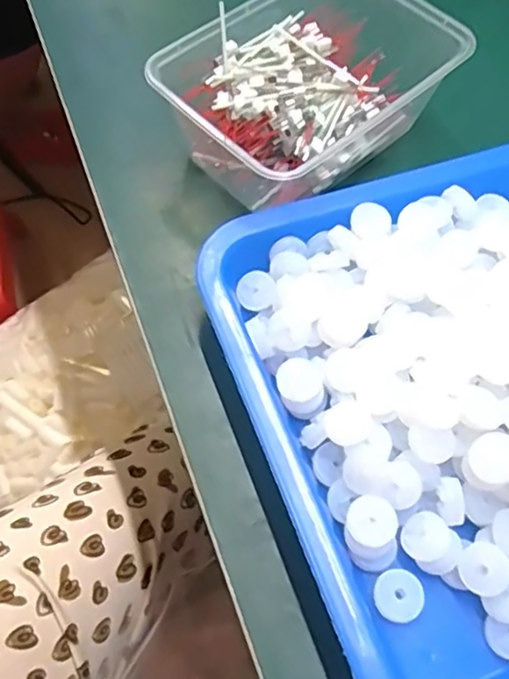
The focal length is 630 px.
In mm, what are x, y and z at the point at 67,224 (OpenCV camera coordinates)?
(-361, -223, 1220)

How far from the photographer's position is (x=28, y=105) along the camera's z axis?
1.30 metres

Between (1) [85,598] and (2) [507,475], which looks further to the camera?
(1) [85,598]

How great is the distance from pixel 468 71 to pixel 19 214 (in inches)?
37.02

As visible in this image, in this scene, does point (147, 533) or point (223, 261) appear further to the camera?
point (147, 533)

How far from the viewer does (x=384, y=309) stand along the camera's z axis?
0.31 meters

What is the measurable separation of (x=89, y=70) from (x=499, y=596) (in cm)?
40.1

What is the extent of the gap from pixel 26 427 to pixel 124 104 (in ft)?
1.87

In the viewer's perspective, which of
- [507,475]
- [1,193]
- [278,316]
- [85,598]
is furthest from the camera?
[1,193]

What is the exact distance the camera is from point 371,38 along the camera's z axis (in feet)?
1.34

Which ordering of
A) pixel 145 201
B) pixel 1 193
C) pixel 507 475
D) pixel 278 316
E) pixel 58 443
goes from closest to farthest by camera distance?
1. pixel 507 475
2. pixel 278 316
3. pixel 145 201
4. pixel 58 443
5. pixel 1 193

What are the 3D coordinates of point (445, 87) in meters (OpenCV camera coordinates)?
(0.176, -0.233, 0.582)

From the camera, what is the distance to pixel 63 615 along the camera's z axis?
0.44 m

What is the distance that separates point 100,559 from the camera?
0.47m

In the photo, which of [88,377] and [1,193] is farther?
[1,193]

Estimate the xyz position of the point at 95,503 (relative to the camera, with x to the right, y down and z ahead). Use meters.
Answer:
(-0.123, 0.127, 0.491)

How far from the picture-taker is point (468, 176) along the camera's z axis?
0.36 m

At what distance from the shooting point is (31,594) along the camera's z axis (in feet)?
1.42

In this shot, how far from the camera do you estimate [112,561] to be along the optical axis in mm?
472

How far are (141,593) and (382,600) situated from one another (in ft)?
0.90

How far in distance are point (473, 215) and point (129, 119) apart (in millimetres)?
227

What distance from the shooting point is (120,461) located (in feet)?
1.75

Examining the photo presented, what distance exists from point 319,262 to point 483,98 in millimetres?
361
